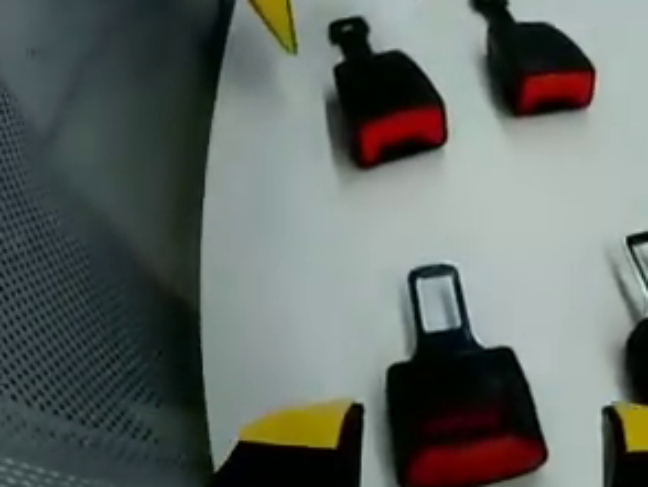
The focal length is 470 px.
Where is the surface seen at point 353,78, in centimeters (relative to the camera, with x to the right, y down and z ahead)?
(1.4, -9.0, 24.7)

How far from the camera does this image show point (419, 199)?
23.0 centimetres

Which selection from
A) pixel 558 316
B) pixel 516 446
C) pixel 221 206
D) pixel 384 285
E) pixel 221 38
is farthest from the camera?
pixel 221 38

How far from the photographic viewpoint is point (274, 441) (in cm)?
9.2

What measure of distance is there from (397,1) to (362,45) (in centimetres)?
7.8

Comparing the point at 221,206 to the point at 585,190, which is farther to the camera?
the point at 221,206

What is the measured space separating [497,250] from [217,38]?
30.5 centimetres

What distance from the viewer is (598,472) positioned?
142mm

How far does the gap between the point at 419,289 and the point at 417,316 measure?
0.01 meters

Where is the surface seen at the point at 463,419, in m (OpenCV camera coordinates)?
(0.042, 0.059, 0.141)

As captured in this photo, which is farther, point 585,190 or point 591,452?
point 585,190

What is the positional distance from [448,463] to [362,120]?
16.1 cm

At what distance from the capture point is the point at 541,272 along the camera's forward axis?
19.4cm

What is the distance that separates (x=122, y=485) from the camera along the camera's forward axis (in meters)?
0.15

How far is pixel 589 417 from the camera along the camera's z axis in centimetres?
15.4

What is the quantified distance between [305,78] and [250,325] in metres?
0.18

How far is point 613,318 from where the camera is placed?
17.2 cm

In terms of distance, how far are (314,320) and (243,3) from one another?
32.5 cm

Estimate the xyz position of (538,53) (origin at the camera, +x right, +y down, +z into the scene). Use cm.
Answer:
(11.9, -10.8, 23.0)

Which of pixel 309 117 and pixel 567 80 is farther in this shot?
pixel 309 117

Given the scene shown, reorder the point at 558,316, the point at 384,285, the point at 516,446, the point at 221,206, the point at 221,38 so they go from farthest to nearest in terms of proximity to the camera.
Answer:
1. the point at 221,38
2. the point at 221,206
3. the point at 384,285
4. the point at 558,316
5. the point at 516,446

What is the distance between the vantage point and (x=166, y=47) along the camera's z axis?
0.30 m

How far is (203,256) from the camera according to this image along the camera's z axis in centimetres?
23.9
